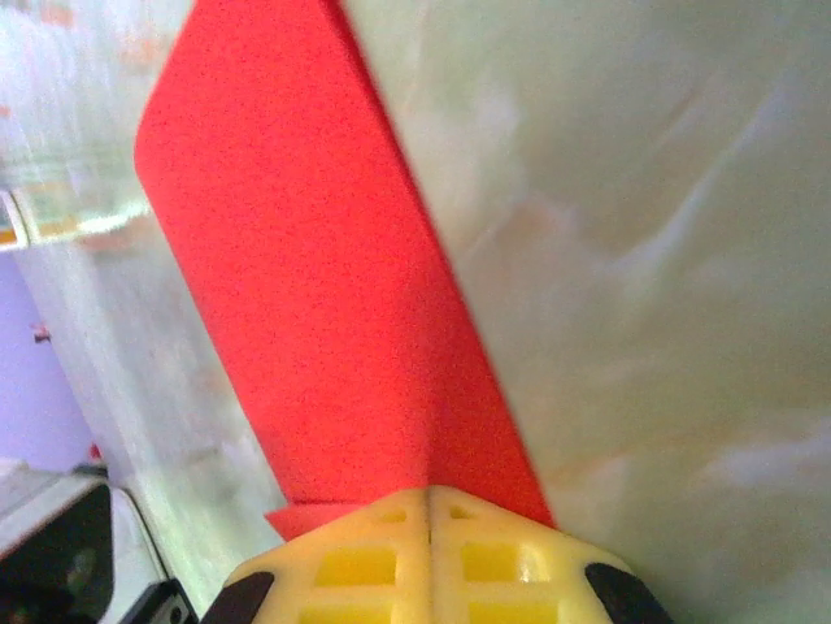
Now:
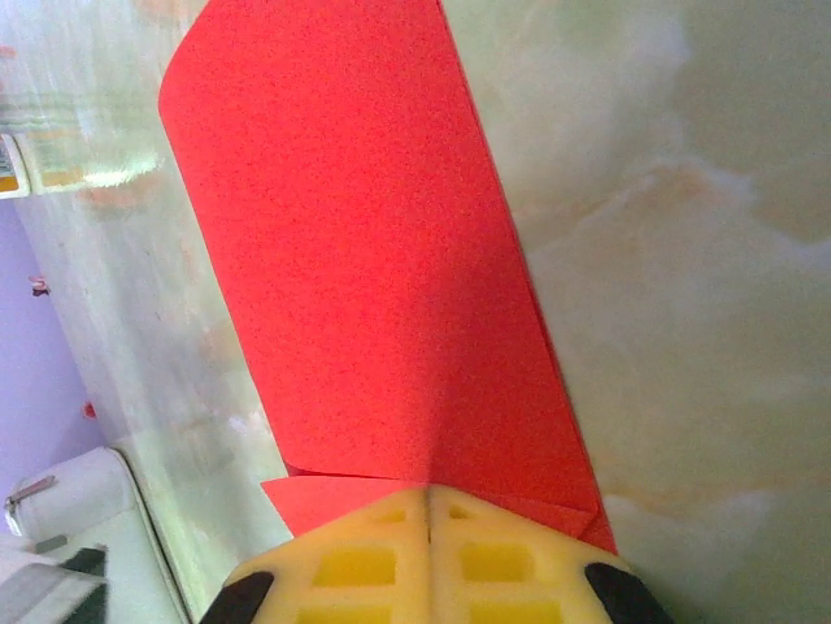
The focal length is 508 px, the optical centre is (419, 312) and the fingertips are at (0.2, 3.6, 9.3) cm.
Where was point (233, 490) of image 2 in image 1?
[237, 522]
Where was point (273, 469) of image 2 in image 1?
[273, 500]
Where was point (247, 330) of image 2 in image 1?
[233, 363]
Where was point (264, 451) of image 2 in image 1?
[263, 483]
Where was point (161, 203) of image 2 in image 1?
[148, 246]
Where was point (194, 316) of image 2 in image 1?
[184, 352]
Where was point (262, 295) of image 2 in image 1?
[244, 329]
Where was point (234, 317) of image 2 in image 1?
[220, 352]
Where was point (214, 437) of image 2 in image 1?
[216, 471]
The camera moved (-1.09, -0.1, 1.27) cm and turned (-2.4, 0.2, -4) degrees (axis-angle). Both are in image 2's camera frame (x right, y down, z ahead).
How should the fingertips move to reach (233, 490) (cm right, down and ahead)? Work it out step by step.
Match in image 1: (237, 522)
Lens distortion: small
Corrected for the turn = (237, 522) rotated by (2.4, -0.2, 4) degrees = (225, 485)
Parallax in x = 225 - 233 = -8 px, too small to triangulate
Depth by eye ~ 20.7 cm
Right of the camera = (x - centre x) * depth / focal length = (233 - 419) * 20.7 / 508 = -7.6 cm
Down from the camera = (y - centre y) * depth / focal length = (490 - 312) * 20.7 / 508 = 7.3 cm
Offset = (right, down, depth) - fingertips = (-7.6, 7.3, 20.7) - (0.2, 3.6, 9.3) = (-7.8, 3.7, 11.4) cm
Between the fingers? no
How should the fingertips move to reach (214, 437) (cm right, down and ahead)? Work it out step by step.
Match in image 1: (216, 471)
Lens distortion: small
Corrected for the turn = (216, 471) rotated by (2.4, -0.2, 4) degrees = (207, 434)
Parallax in x = 207 - 214 = -7 px, too small to triangulate
Depth by eye ~ 20.3 cm
Right of the camera = (x - centre x) * depth / focal length = (214 - 419) * 20.3 / 508 = -8.2 cm
Down from the camera = (y - centre y) * depth / focal length = (437 - 312) * 20.3 / 508 = 5.0 cm
Offset = (right, down, depth) - fingertips = (-8.2, 5.0, 20.3) - (0.2, 3.6, 9.3) = (-8.4, 1.4, 11.0) cm
Between the fingers? no
